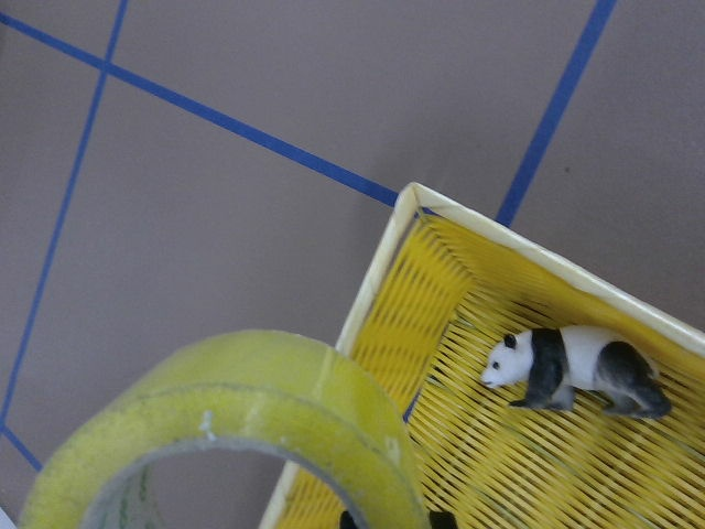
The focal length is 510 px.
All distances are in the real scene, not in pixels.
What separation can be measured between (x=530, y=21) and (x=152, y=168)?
0.322 meters

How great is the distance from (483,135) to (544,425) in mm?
180

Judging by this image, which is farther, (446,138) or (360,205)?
(360,205)

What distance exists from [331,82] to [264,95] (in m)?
0.058

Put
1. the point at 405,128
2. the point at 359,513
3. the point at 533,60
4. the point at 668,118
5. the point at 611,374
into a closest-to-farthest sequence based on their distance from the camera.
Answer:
1. the point at 359,513
2. the point at 611,374
3. the point at 668,118
4. the point at 533,60
5. the point at 405,128

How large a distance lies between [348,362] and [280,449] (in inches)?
1.30

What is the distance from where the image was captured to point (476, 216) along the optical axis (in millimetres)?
253

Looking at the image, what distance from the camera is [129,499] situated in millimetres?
128

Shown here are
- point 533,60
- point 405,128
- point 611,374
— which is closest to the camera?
point 611,374

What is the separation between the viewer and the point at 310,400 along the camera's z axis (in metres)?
0.107

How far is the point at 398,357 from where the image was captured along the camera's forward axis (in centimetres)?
31.1

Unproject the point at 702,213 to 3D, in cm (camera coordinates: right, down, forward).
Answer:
(18.6, -2.7, 26.9)

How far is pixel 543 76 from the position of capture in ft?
1.004

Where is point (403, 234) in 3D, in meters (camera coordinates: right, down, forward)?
(0.029, -0.016, 0.281)

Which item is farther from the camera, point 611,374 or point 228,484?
point 228,484

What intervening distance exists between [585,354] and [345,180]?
0.634 feet

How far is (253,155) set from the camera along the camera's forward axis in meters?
0.400

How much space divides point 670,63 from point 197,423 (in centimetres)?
30.4

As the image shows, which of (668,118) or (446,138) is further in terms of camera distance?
(446,138)

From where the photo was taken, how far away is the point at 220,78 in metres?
0.416

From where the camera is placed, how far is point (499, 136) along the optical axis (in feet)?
1.040

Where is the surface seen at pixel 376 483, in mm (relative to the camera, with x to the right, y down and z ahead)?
(5, 46, 108)

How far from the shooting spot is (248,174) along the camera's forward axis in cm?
40.2
